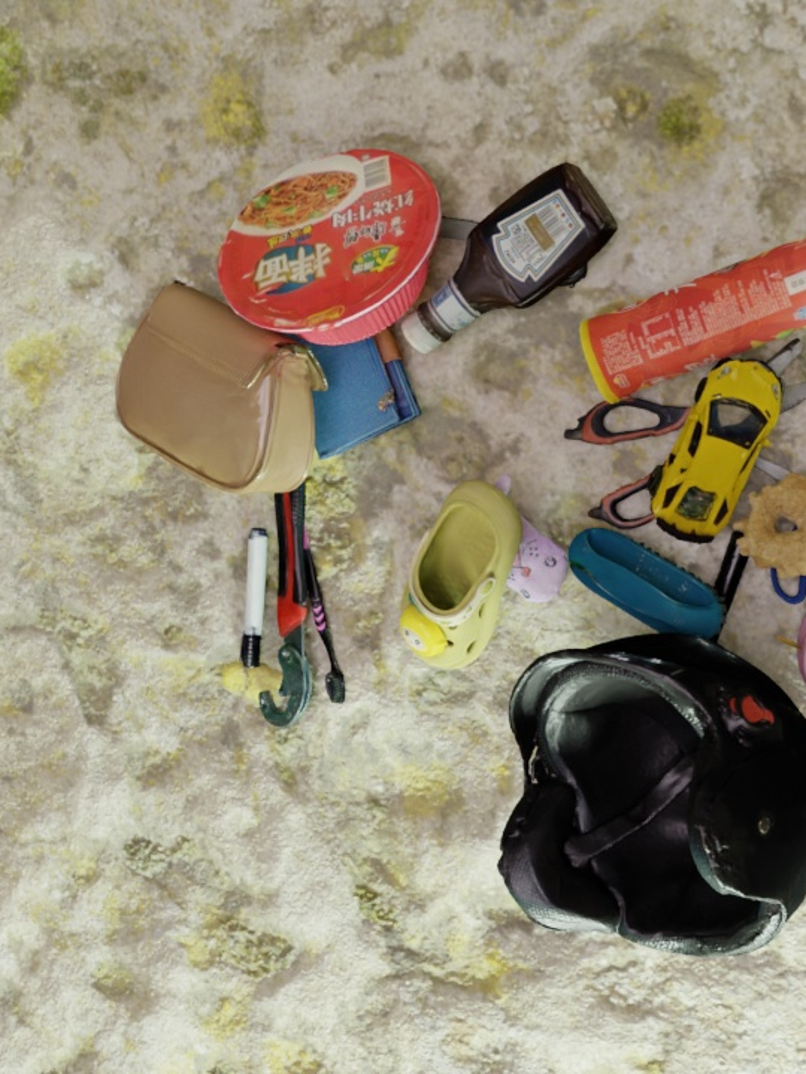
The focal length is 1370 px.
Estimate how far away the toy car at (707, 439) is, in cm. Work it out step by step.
Edge pixels: (762, 360), (675, 538)
True size parallel to the image plane ~ 15.6 cm
Size in pixels = sqrt((762 - 675)**2 + (538 - 360)**2) = 198 px
Distance from the camera = focal length * true size / size in pixels = 1370 * 15.6 / 198 = 107.9 cm
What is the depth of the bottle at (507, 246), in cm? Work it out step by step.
Edge pixels: (406, 343), (601, 196)
True size parallel to the image plane ~ 20.0 cm
Size in pixels = sqrt((601 - 406)**2 + (343 - 196)**2) = 244 px
Distance from the camera = focal length * true size / size in pixels = 1370 * 20.0 / 244 = 112.3 cm
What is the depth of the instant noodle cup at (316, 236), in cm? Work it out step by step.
Edge pixels: (220, 247), (434, 247)
True size parallel to the image plane ~ 17.6 cm
Size in pixels = 434 - 220 = 214 px
Distance from the camera = focal length * true size / size in pixels = 1370 * 17.6 / 214 = 112.7 cm
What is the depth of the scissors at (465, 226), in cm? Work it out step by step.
Edge pixels: (440, 223), (583, 274)
True size parallel to the image plane ~ 12.7 cm
Size in pixels = sqrt((583 - 440)**2 + (274 - 223)**2) = 152 px
Distance from the camera = focal length * true size / size in pixels = 1370 * 12.7 / 152 = 114.5 cm
